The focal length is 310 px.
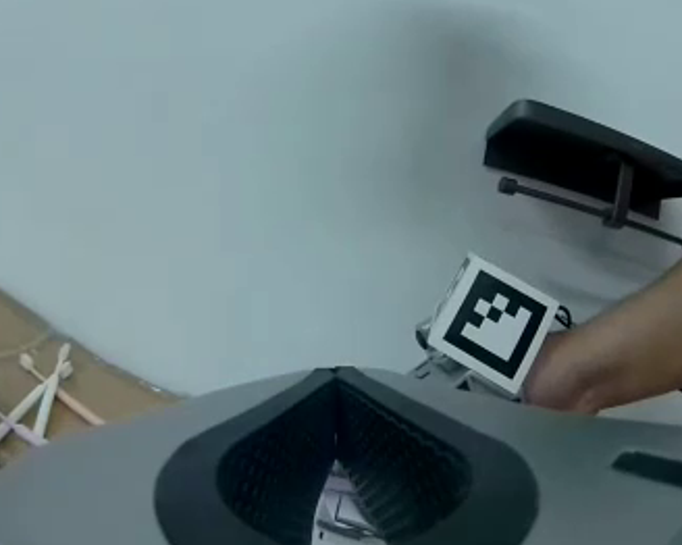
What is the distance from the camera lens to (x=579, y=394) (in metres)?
0.19

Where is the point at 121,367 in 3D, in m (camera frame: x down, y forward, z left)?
(0.157, 0.427, 0.334)

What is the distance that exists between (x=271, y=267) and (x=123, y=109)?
358 mm

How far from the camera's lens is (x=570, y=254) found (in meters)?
0.33

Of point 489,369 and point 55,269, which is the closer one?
point 489,369

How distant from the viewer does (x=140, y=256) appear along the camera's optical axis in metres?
0.41

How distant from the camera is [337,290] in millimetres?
368

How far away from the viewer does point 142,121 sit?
15.30 inches

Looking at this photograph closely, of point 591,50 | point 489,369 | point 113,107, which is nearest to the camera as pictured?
point 489,369

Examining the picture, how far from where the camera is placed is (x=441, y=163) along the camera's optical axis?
34.1cm

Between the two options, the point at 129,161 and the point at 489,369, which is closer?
the point at 489,369

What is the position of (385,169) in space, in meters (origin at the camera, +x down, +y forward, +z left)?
(-0.119, 0.349, -0.053)

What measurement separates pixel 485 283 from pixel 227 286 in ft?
1.00

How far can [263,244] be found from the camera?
1.236 feet

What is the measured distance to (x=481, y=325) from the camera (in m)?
0.20

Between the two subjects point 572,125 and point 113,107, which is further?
point 113,107

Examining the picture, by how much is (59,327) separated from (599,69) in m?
0.94

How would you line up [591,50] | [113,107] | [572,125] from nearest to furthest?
[572,125] → [591,50] → [113,107]

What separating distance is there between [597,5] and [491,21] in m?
0.21

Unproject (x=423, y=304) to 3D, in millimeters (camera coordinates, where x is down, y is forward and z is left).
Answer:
(38, 356, -93)

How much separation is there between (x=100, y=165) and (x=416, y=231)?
19.17 inches

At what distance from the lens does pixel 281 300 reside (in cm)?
37.9

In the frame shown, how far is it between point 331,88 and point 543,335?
1.152 ft
